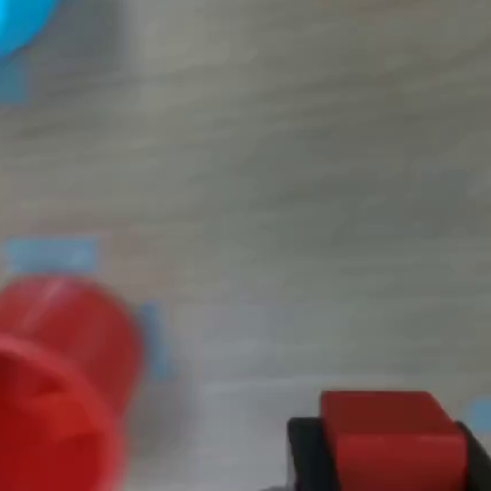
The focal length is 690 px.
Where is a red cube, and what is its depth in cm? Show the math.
Position in the image: (394, 440)
Opposite edges: (328, 440), (465, 440)
Size in pixels = 465 − 328 = 137 px
True size ≈ 2.6 cm
Depth = focal length × true size ÷ size in pixels = 690 × 2.6 ÷ 137 = 13.1 cm
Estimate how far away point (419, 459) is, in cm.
13.4
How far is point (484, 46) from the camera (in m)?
0.272
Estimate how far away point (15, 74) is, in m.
0.297
